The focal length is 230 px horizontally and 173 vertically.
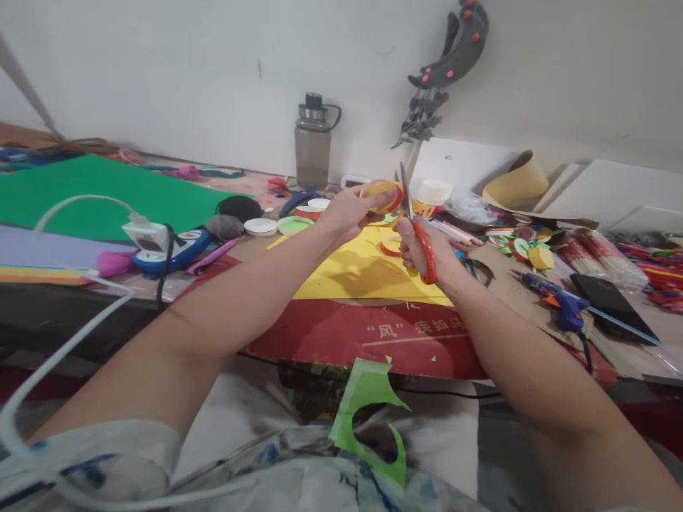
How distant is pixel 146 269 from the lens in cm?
33.8

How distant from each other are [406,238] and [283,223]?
27.2 centimetres

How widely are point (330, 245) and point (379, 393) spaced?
0.234 m

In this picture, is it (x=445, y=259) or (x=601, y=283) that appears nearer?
(x=445, y=259)

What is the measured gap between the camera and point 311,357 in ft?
0.822

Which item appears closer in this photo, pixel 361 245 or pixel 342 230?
pixel 342 230

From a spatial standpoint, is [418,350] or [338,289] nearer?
[418,350]

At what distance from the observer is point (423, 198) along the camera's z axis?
1.641ft

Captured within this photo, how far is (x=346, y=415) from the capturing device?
0.263 m

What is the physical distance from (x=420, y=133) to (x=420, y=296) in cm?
45.5

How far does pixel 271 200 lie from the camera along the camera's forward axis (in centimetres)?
56.2

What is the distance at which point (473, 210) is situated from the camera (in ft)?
1.533

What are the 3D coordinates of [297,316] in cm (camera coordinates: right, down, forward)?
(-5.3, 10.0, 28.6)

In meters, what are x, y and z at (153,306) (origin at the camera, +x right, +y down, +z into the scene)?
(-0.228, 0.082, 0.302)

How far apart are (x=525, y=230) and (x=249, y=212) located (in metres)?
0.609

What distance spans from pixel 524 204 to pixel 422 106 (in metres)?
0.482

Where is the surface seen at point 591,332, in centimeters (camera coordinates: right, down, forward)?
(37.3, 15.1, 29.4)

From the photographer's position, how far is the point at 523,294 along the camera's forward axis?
341 mm

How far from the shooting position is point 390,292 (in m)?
0.325

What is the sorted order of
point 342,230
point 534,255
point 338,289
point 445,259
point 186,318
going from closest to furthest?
point 186,318 → point 445,259 → point 342,230 → point 338,289 → point 534,255

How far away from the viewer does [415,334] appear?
270mm

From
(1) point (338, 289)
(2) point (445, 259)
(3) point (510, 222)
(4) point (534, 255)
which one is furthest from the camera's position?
(3) point (510, 222)

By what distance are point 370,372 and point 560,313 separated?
310 millimetres
